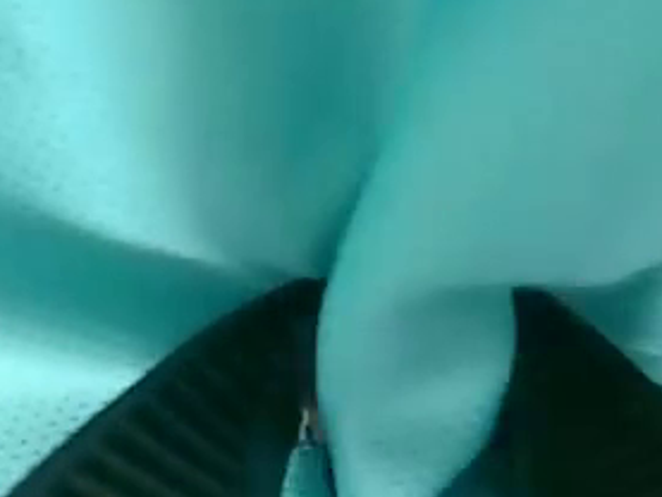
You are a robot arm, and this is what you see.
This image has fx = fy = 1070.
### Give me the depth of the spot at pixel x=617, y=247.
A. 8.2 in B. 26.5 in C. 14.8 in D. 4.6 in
D

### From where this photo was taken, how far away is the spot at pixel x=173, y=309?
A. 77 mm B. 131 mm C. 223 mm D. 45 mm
B

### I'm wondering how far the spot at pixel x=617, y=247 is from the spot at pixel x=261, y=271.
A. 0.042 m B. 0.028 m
A

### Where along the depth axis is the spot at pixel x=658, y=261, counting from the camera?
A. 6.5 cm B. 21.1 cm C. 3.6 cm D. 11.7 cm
D

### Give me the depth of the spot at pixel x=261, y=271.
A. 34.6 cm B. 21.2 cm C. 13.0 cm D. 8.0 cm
C

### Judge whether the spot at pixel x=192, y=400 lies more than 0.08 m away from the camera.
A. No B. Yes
B

